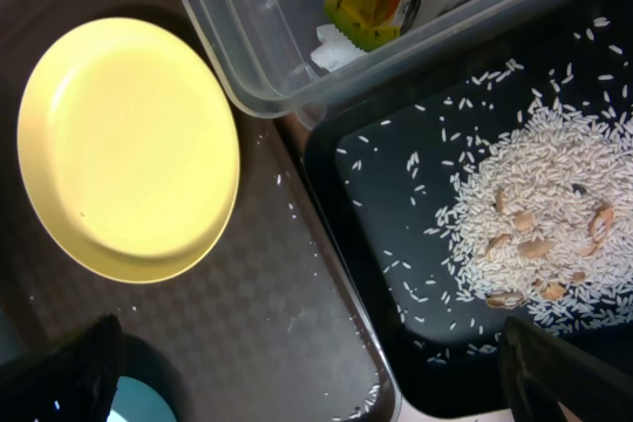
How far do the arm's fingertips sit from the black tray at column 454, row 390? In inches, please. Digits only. 7.9
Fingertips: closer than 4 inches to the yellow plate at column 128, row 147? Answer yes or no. no
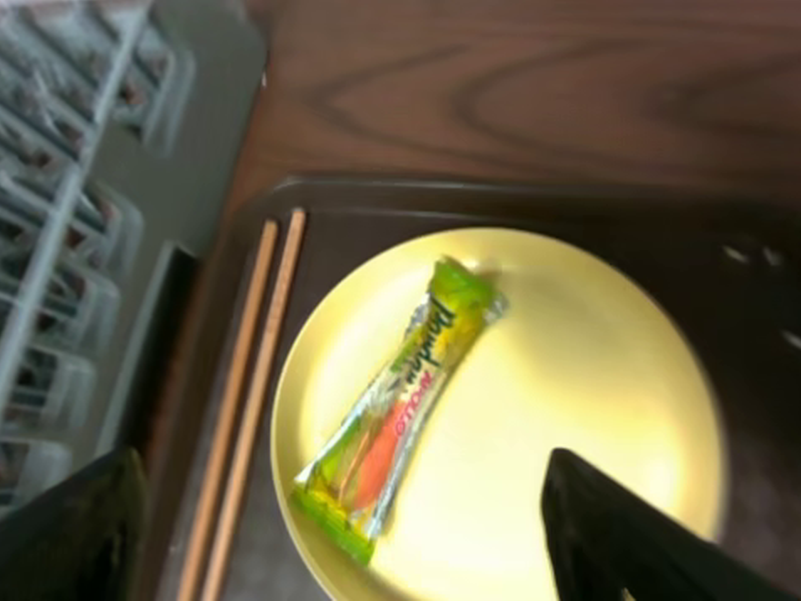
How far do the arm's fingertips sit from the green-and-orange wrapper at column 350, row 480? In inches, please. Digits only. 6.3
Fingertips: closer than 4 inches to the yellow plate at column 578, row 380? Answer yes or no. no
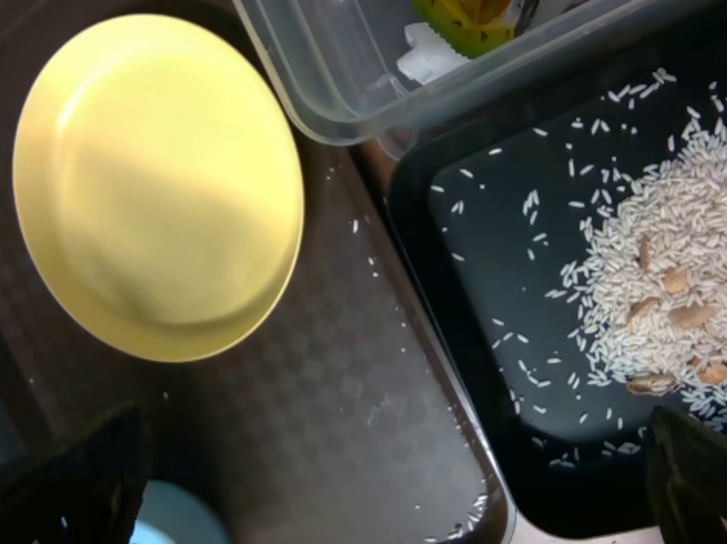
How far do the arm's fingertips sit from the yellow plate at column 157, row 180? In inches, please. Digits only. 9.7
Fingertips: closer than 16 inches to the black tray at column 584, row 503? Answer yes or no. yes
